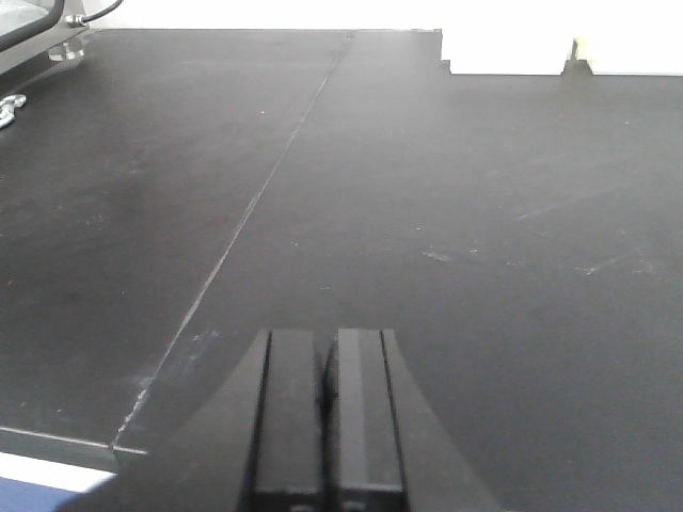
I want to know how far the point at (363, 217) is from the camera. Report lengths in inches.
16.0
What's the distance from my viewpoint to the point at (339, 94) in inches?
24.6
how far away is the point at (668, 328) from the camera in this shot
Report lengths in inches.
11.6
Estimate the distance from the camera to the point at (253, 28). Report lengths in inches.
34.9
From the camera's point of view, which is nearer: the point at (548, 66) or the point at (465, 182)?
point at (465, 182)
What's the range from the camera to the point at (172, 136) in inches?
21.9
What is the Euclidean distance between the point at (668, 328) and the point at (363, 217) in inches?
8.2
